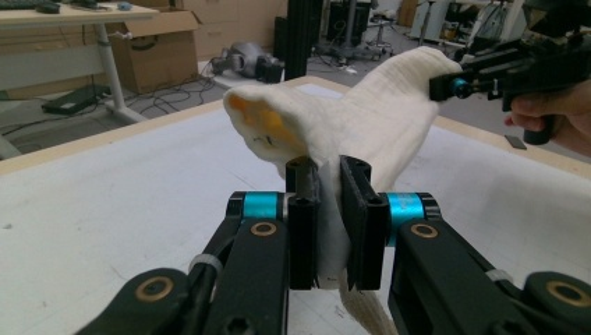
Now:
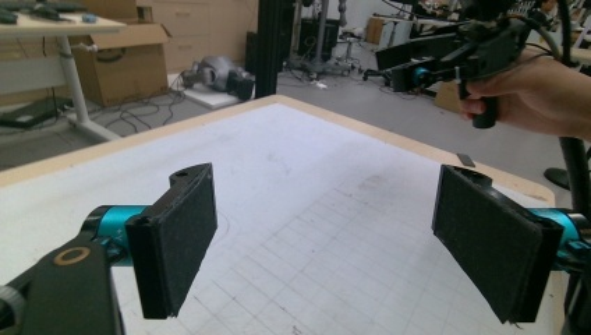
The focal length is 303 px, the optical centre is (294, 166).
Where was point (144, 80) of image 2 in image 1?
[175, 67]
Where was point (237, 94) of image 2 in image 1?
[266, 80]
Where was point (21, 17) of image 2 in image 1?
[63, 6]
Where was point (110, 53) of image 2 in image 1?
[144, 41]
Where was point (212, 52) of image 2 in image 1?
[241, 38]
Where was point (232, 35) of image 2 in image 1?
[260, 21]
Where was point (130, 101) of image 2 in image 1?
[162, 88]
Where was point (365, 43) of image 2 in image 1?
[397, 27]
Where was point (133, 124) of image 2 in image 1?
[165, 111]
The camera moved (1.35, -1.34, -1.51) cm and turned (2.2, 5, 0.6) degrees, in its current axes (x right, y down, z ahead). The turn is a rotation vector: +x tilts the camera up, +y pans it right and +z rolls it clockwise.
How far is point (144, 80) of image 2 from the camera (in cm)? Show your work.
In image 1: (175, 67)
Lens distortion: small
With the camera's turn undone = (175, 67) rotated by (-2.2, -5, -0.6) degrees = (144, 78)
Disparity in y = 78 - 80 = -2 px, too small to triangulate
Estimated depth ≈ 229.5 cm
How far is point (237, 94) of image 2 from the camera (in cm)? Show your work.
In image 1: (266, 80)
Lens distortion: small
With the camera's turn undone = (266, 80) rotated by (-2.2, -5, -0.6) degrees = (239, 92)
Disparity in x = 239 - 237 = 2 px, too small to triangulate
Estimated depth ≈ 249.9 cm
